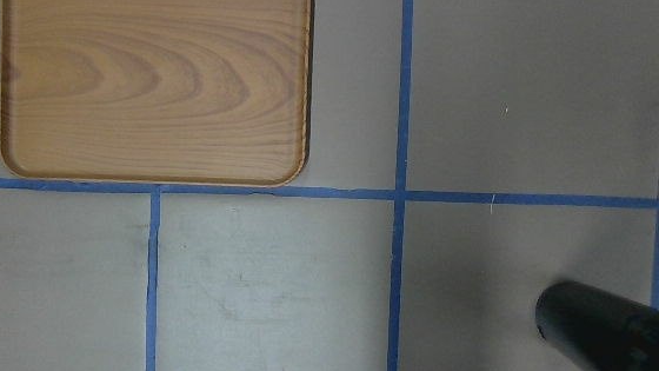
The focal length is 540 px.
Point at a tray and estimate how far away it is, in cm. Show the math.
Position in the image: (157, 70)
Edges: (0, 70), (308, 70)
Size in the image = 308 - 0 = 308 px
True size ≈ 31.1 cm
Depth = focal length · true size / size in the image = 540 · 31.1 / 308 = 54.5 cm
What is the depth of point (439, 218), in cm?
52.2
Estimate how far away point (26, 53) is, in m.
0.55
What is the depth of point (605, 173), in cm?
50.8
